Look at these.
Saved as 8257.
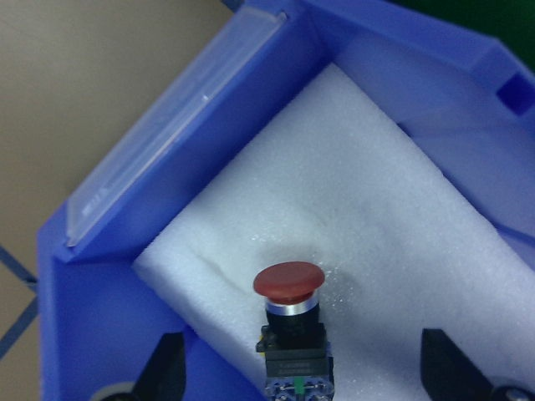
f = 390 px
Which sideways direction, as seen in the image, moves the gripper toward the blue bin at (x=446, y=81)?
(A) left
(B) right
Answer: (B)
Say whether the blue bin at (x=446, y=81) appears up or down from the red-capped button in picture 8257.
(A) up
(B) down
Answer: (A)
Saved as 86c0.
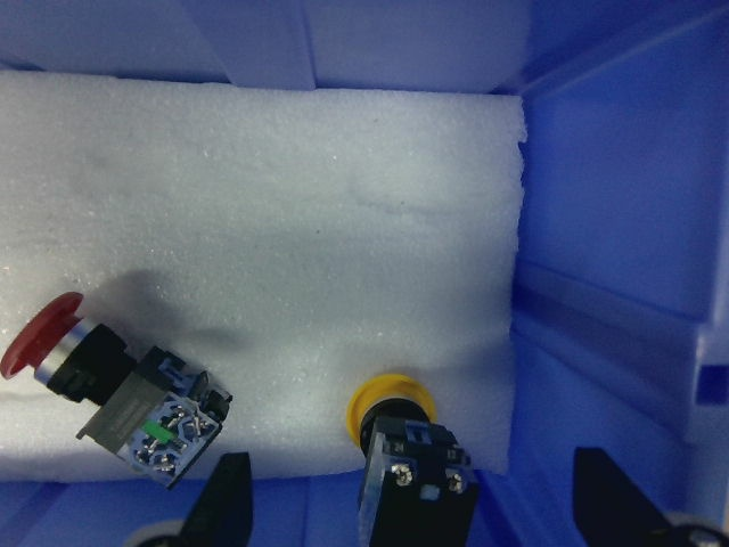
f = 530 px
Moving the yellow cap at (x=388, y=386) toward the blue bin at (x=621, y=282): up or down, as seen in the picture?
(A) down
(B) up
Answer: (B)
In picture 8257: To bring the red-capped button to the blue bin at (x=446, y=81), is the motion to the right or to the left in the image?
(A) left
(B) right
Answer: (B)
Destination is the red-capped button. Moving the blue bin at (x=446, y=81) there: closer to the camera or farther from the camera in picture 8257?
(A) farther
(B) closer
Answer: (A)
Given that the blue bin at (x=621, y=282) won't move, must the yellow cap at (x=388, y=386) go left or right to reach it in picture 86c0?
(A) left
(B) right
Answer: (B)
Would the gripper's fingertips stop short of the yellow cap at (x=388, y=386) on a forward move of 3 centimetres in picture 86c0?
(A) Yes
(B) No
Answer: (A)
